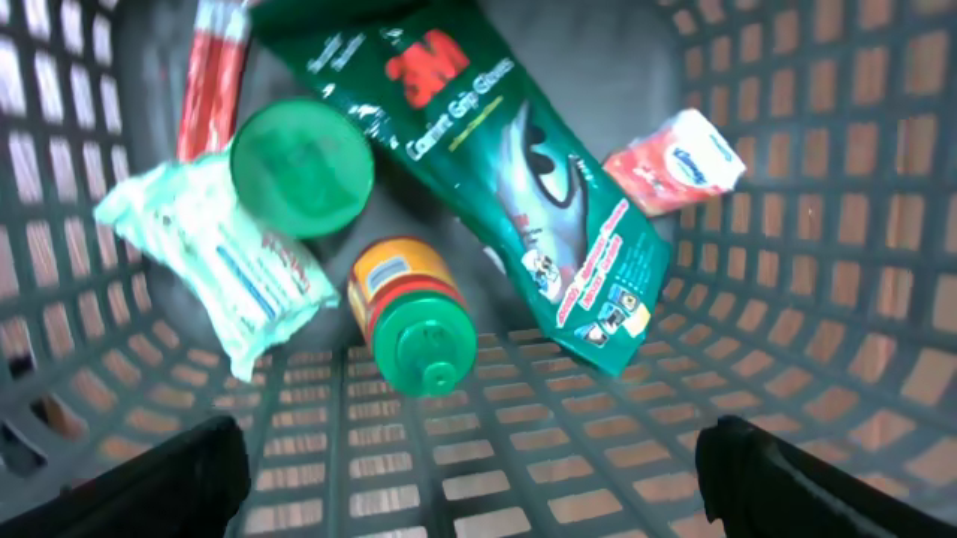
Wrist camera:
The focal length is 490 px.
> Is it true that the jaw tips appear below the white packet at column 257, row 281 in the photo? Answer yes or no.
yes
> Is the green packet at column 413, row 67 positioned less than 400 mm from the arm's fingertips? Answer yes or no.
yes
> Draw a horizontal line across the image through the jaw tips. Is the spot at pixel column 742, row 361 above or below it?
above
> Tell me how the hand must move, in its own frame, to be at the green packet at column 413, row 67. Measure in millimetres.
37 to the left, 55 up, 221 forward
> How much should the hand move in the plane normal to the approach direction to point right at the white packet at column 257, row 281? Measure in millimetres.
124 to the left, 53 down
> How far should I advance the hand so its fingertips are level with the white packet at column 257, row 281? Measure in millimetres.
170
